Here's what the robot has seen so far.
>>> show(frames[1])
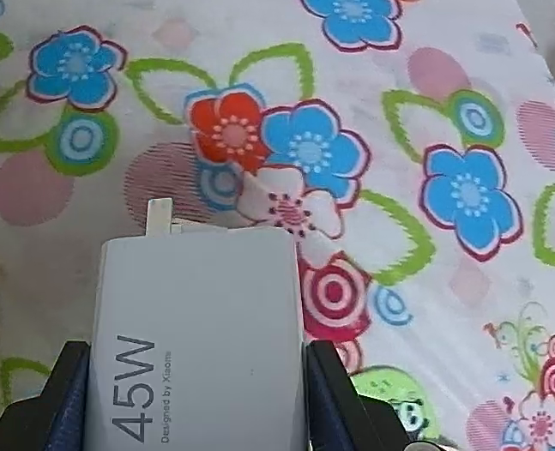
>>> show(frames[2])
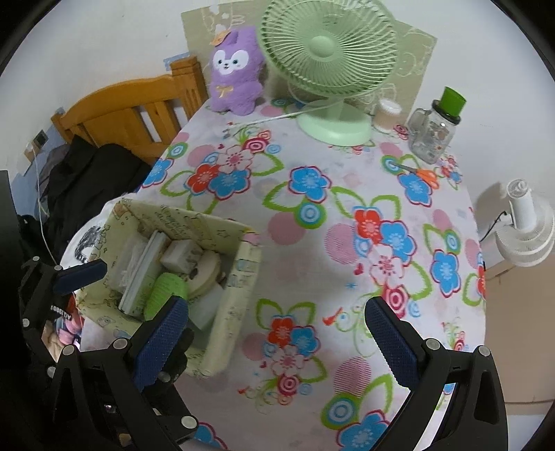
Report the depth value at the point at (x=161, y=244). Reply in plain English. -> Close to 0.255 meters.
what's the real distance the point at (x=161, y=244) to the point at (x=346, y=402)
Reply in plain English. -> My estimate is 0.323 meters.
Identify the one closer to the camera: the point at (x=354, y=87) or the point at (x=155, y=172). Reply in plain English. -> The point at (x=354, y=87) is nearer.
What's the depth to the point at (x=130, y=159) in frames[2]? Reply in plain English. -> It's about 0.712 meters away.
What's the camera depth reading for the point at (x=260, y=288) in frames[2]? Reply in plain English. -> Maybe 0.278 meters.
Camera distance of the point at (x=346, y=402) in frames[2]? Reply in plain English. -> The camera is 0.206 meters from the point at (x=346, y=402) in frames[2].
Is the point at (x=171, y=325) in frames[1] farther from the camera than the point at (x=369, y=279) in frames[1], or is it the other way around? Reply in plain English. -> The point at (x=369, y=279) in frames[1], I'd say.
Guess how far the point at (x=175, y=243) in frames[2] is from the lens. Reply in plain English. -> 0.267 meters or so.
